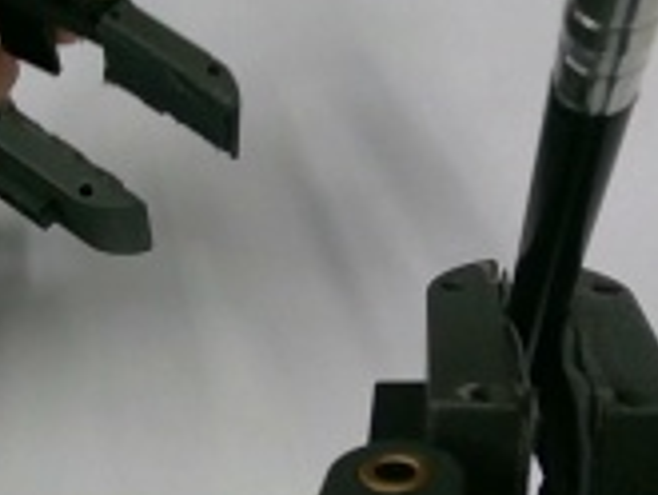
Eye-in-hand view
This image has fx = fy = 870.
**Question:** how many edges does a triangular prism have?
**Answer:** Nine edges.

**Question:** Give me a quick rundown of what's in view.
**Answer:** Dark gripper jaws at the lower right are closed around a slim black rod with a shiny silver section at its top. Another pair of dark jaws, open, comes in from the upper left. Behind it all is a plain, pale grey surface with soft shadows.

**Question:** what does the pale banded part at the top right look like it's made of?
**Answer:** It looks like shiny silver metal, or plastic with a chrome finish.

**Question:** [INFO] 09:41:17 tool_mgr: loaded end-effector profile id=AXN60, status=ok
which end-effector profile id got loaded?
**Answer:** The loaded profile id is AXN60.

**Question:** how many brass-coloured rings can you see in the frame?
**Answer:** Just one.

**Question:** The pen @ (580, 149) vs the spot at (69, 337), which is nearer the lens?
**Answer:** The pen @ (580, 149).

